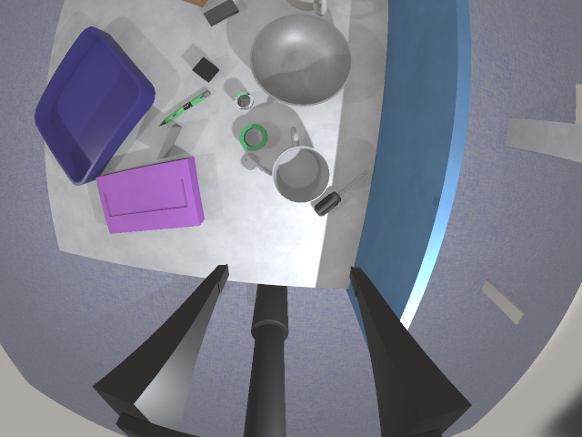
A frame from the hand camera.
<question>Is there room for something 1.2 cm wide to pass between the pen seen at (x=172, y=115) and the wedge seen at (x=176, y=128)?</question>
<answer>Nope</answer>
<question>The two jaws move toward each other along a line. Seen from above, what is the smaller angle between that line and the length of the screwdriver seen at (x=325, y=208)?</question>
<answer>41 deg</answer>
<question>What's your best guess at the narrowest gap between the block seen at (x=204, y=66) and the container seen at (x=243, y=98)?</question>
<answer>6.4 cm</answer>
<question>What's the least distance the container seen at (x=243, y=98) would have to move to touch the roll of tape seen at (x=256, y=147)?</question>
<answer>2.6 cm</answer>
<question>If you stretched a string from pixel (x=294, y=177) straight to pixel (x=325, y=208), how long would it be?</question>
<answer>7.8 cm</answer>
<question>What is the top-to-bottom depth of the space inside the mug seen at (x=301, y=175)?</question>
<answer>7.3 cm</answer>
